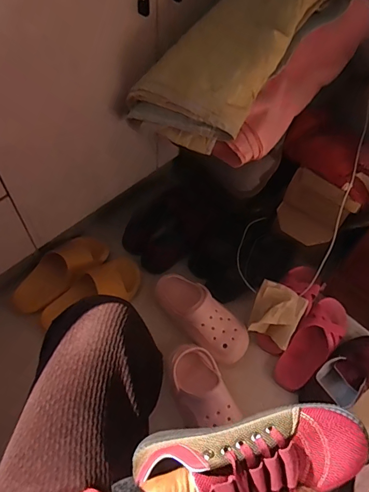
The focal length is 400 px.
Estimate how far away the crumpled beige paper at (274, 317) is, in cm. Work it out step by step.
Edge pixels: (301, 296), (273, 353)
True size across the line of sight ≈ 14.7 cm
Size in pixels = sqrt((301 - 273)^2 + (353 - 296)^2) = 64 px
Depth = focal length * true size / size in pixels = 400 * 14.7 / 64 = 91.9 cm
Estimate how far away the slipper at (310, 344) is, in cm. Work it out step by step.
Edge pixels: (341, 304), (279, 385)
True size across the line of sight ≈ 24.4 cm
Size in pixels = sqrt((341 - 279)^2 + (385 - 304)^2) = 102 px
Depth = focal length * true size / size in pixels = 400 * 24.4 / 102 = 95.7 cm
